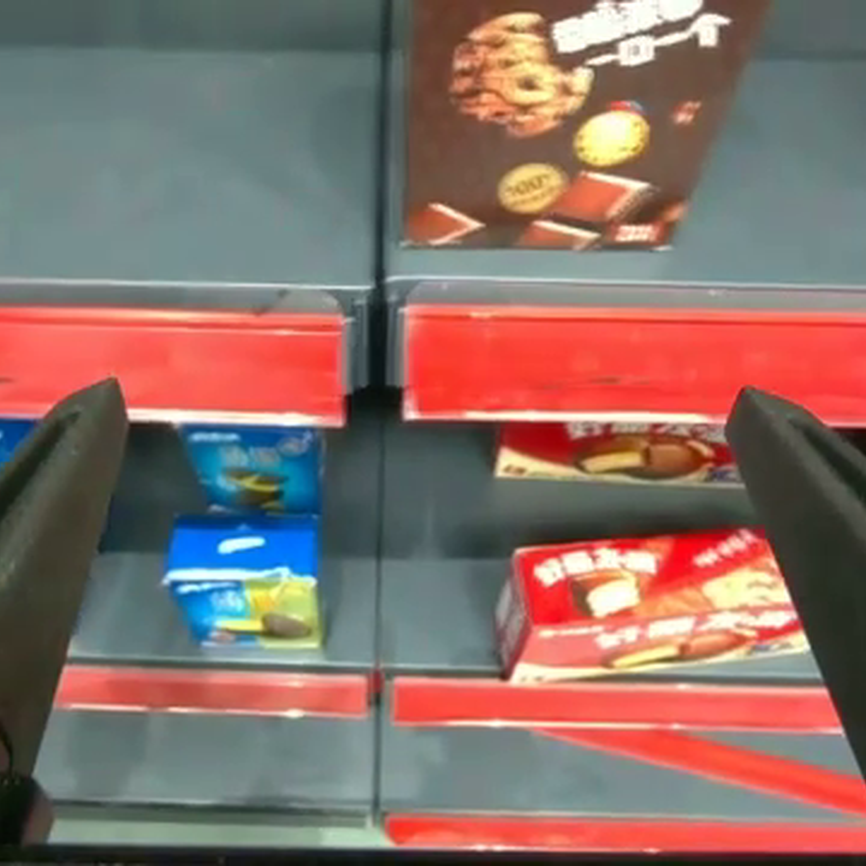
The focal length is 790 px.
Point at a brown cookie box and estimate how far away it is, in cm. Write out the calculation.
Position in the image: (576, 121)
Edge pixels: (407, 125), (718, 125)
Apparent size = 718 - 407 = 311 px
Real size ≈ 8.9 cm
Distance = focal length * real size / apparent size = 790 * 8.9 / 311 = 22.6 cm
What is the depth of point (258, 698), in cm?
61.7
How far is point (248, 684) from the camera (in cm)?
61.1
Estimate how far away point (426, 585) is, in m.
0.639
